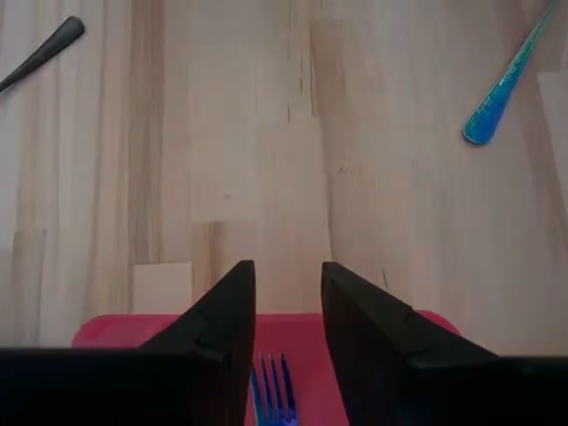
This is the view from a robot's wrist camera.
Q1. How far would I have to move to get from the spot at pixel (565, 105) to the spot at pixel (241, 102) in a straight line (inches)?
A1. roughly 8.2 inches

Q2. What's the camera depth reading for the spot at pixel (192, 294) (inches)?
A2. The camera is 9.9 inches from the spot at pixel (192, 294).

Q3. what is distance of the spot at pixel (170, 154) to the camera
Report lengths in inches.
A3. The camera is 10.7 inches from the spot at pixel (170, 154).

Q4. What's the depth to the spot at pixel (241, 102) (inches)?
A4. I'd say 10.7 inches.

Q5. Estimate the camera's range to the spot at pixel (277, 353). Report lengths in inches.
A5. Close to 9.3 inches.

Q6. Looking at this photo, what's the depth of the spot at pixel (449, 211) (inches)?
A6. It's 9.6 inches away.

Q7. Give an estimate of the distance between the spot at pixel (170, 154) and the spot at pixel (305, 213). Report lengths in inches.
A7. Approximately 4.2 inches.

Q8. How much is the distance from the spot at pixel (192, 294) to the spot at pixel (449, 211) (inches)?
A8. Around 6.8 inches.

